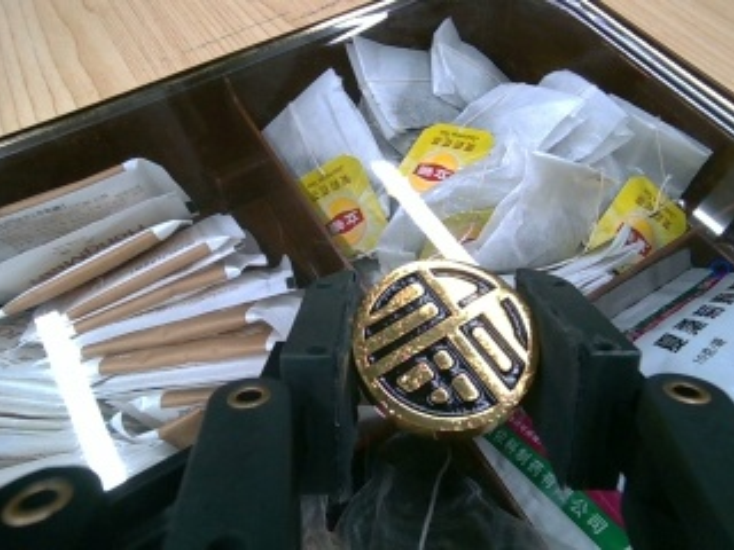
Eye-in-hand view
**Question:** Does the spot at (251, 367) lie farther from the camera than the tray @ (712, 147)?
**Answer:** no

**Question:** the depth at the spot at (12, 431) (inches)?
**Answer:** about 4.5 in

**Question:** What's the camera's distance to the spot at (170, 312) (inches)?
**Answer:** about 5.6 in

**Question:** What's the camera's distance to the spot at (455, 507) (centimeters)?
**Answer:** about 9.9 cm

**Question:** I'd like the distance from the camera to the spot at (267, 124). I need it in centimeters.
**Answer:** about 18.4 cm

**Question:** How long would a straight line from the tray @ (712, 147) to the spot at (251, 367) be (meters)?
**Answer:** about 0.157 m

